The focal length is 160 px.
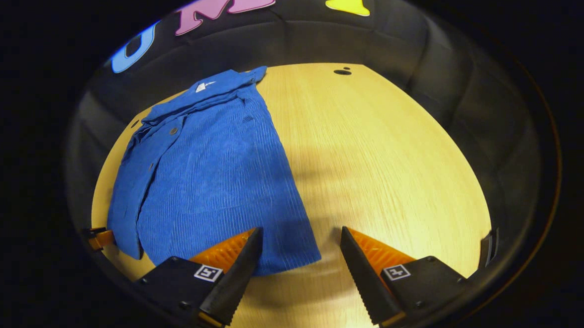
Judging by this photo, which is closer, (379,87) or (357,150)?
(357,150)

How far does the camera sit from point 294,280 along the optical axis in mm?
109

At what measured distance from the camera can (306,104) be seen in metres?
0.286

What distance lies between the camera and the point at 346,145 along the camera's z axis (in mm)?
208

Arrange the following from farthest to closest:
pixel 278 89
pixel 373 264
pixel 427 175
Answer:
pixel 278 89
pixel 427 175
pixel 373 264

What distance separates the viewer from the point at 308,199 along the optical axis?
16.3 centimetres

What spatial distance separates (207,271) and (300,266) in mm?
89

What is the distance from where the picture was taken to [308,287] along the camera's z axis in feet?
0.340

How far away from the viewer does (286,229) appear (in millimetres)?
141

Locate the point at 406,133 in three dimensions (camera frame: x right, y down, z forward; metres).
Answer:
(0.195, -0.064, 0.219)

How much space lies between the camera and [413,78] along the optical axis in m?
0.493

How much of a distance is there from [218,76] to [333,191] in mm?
588

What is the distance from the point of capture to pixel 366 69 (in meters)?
0.456

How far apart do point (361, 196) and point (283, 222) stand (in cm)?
8.9

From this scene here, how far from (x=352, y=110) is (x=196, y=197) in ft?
0.970

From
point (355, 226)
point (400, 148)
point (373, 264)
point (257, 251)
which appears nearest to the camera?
point (373, 264)

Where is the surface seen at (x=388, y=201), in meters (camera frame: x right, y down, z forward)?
(0.108, 0.046, 0.151)

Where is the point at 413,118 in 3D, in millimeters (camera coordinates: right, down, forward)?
(247, -112, 248)

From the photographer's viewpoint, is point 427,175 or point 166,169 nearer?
point 427,175

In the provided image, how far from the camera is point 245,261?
0.087 m

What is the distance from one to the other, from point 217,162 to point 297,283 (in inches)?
7.47

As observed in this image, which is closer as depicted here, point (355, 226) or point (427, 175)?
point (355, 226)

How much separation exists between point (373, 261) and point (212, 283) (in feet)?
0.320
